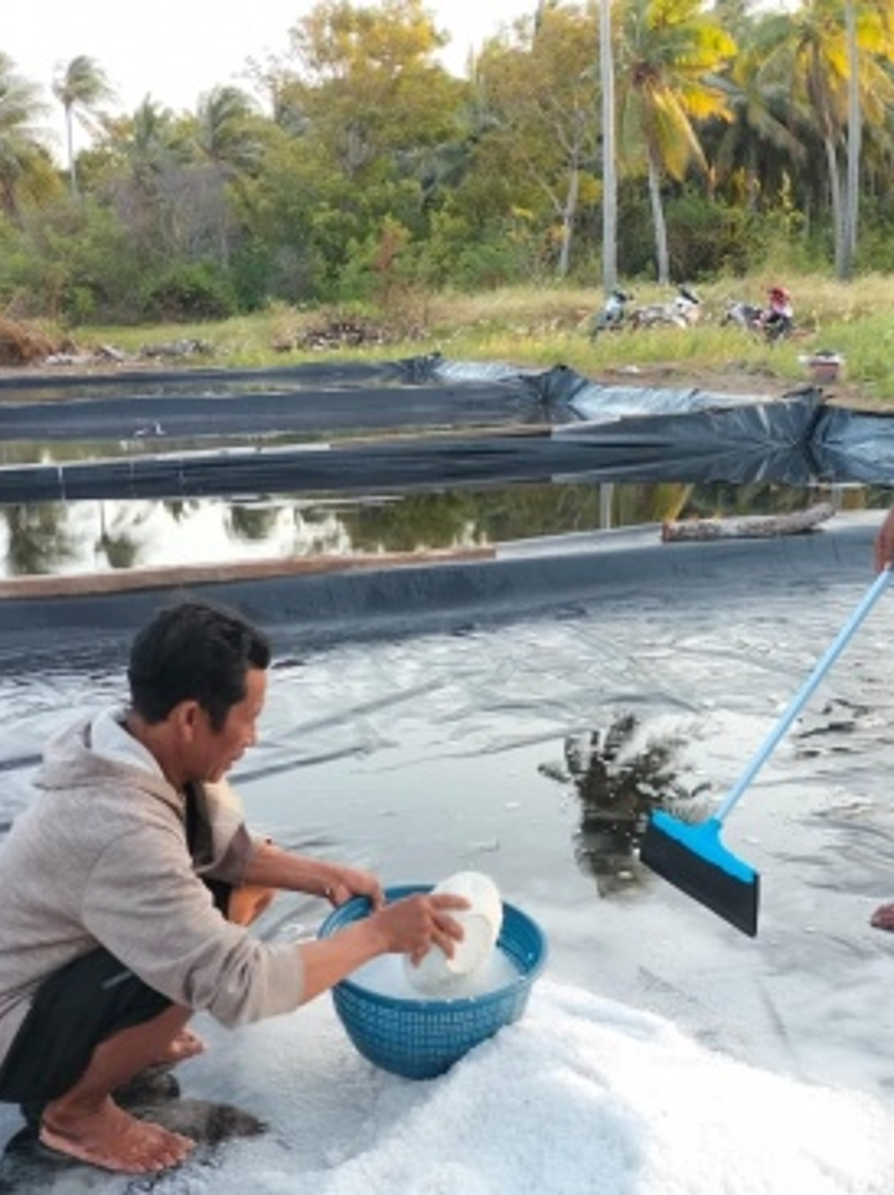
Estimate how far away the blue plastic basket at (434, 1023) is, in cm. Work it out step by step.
Endpoints: (321, 930), (543, 930)
Real size ≈ 34.4 cm
Size in pixels = 543 - 321 = 222 px
Focal length ≈ 1260 px
Depth = focal length × real size / size in pixels = 1260 × 34.4 / 222 = 195.2 cm
